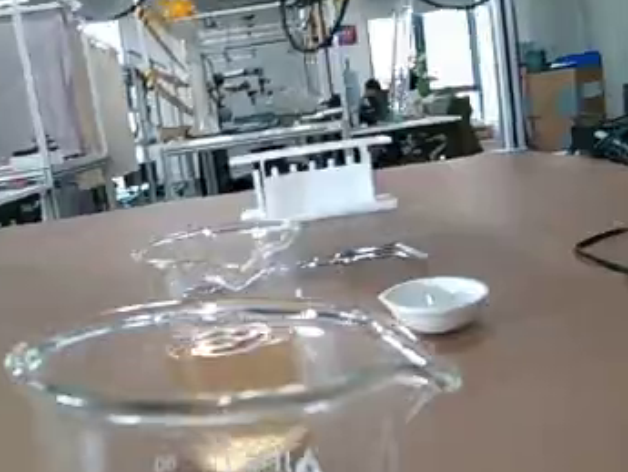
point column 70, row 356 camera range (cm): 14
farther object (point column 516, row 230 | point column 334, row 197): point column 334, row 197
distance from point column 241, row 416 to point column 334, row 197 (cm): 87
spatial distance point column 415, row 429 to point column 221, row 219 (cm): 80
